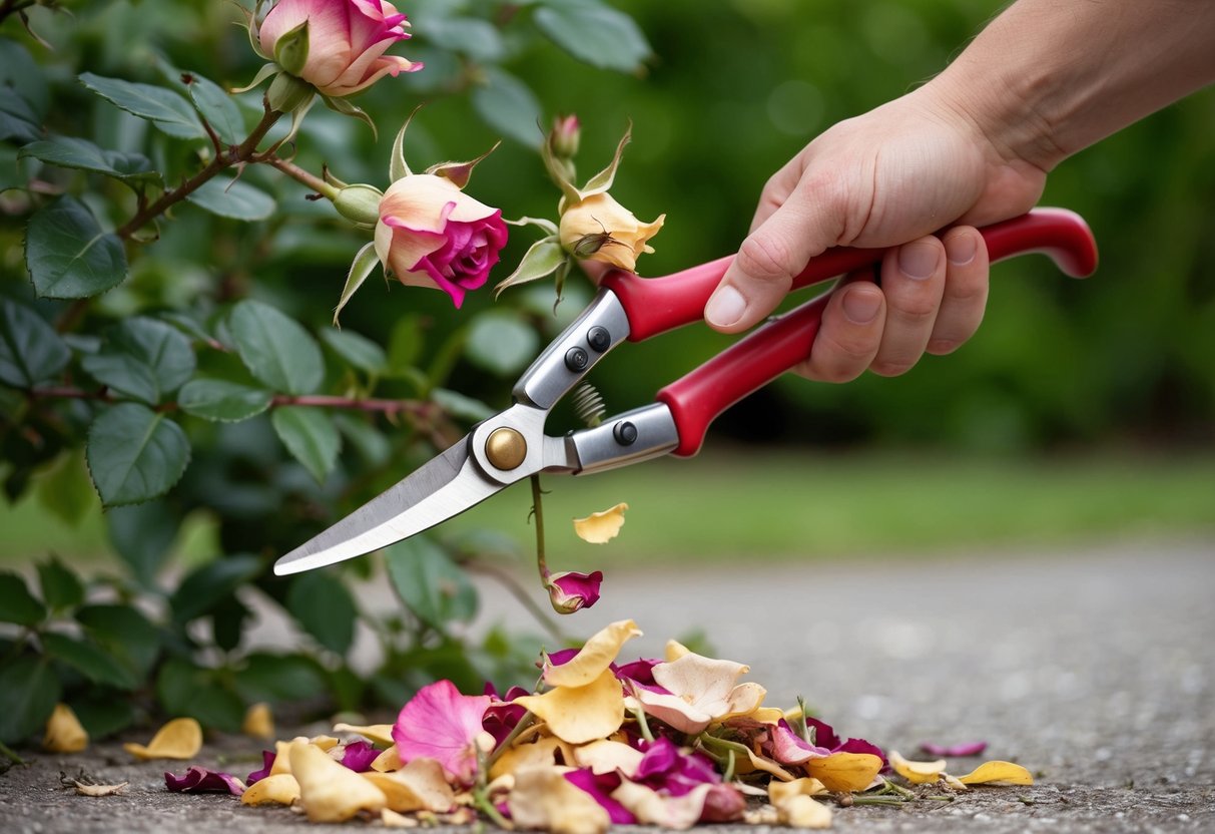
Find the distance between pixel (850, 275) and the camera. [centimeters] A rough figure will do.
Answer:
63 cm
Where along the depth axis is the silver metal blade near (399, 510), counting from the camera (centimeters)? A rough figure will do.
Answer:
55 cm
So how far away from us is the green leaf near (92, 159) in this picture (centimeters)? A rough figure will do.
Answer:
55 cm
Measured from the camera, is pixel (352, 9) farther than pixel (121, 426)?
Answer:
no
What's the depth of the pruning shears near (639, 427) in this frame (centimeters)? A rough figure will do.
Answer:
57 cm
So how far away from us is the red shear handle near (703, 278) in this picture (centimeters)? A rough figure will do.
Answer:
59 cm
